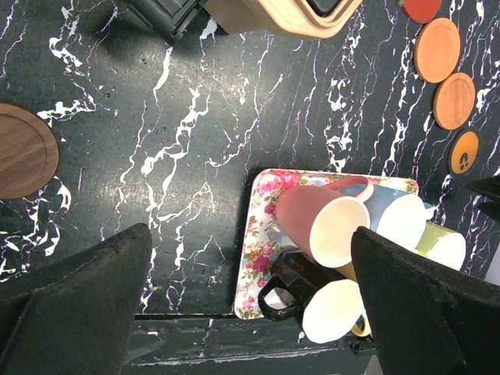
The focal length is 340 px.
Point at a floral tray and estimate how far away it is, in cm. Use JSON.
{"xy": [265, 240], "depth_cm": 45.8}
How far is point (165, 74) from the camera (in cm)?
35.3
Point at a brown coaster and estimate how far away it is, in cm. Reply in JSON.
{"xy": [0, 150], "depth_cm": 30.6}
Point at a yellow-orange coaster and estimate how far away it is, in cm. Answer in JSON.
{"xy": [467, 142], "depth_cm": 58.5}
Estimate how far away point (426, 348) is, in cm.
8.5
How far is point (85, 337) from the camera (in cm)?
9.1
